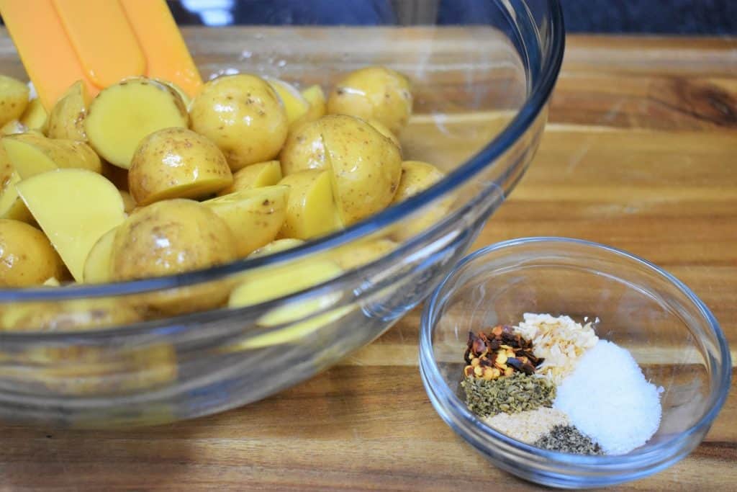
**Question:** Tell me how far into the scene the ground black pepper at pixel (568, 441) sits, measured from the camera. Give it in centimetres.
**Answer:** I'd say 36.3 cm.

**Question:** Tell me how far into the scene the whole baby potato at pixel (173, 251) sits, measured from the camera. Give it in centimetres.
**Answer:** I'd say 33.1 cm.

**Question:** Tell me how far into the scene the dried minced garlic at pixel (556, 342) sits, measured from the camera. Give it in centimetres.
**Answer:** I'd say 39.2 cm.

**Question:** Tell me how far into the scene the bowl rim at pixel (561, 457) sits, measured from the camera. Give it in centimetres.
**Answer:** I'd say 34.3 cm.

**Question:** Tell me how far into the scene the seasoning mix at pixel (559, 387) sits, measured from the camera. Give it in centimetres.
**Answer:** I'd say 38.1 cm.

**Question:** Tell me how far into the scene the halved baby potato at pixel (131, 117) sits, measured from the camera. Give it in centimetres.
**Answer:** I'd say 40.2 cm.

